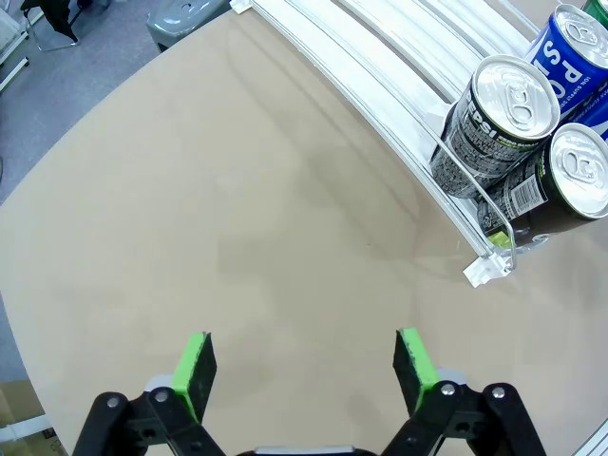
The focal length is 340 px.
* **depth reading for the spot at (499, 114):** 0.14 m.
* **the spot at (507, 71)/the spot at (442, 364) farther from lens:** The spot at (442, 364).
* **camera-to-spot at (263, 403) distance:** 0.25 m.
